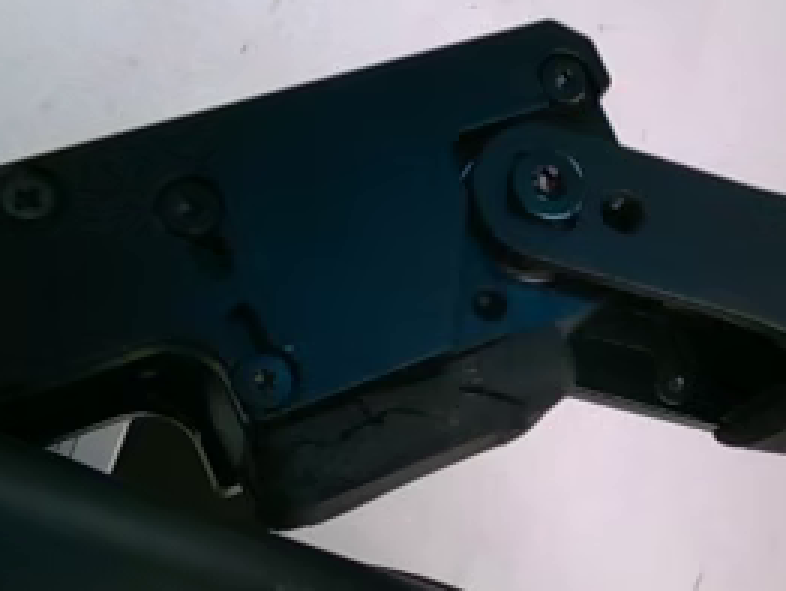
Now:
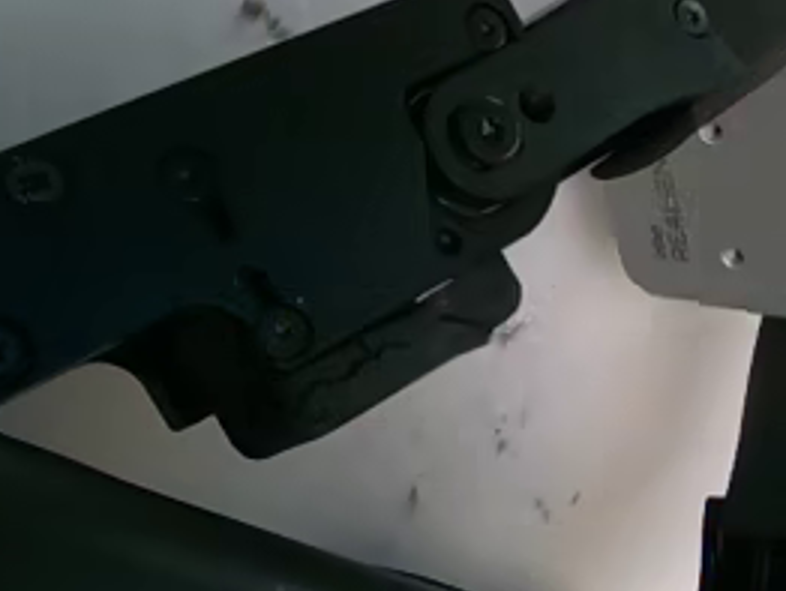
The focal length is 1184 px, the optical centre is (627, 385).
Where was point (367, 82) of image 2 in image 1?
on the gripper
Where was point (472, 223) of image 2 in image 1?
on the gripper
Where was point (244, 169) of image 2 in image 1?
on the gripper
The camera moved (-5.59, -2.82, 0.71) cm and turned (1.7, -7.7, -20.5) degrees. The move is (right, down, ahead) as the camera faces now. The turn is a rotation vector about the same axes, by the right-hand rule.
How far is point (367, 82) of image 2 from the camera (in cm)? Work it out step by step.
Match in image 1: it moves with the camera, so can't triangulate
Depth by eye ~ 8.5 cm
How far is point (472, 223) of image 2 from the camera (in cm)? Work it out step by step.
Match in image 1: it moves with the camera, so can't triangulate
Depth by eye ~ 9.1 cm
